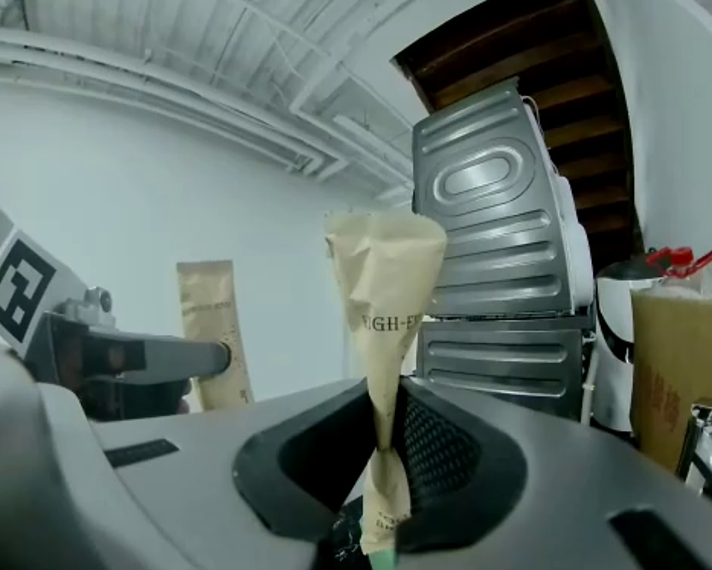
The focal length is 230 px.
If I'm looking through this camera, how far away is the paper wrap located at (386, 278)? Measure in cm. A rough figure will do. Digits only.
8
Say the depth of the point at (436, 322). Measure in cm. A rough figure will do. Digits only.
72
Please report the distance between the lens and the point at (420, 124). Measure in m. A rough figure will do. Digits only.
0.81
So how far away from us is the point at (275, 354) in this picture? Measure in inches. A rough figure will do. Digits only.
77
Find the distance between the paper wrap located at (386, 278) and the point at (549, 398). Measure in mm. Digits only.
668
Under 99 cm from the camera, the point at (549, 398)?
yes
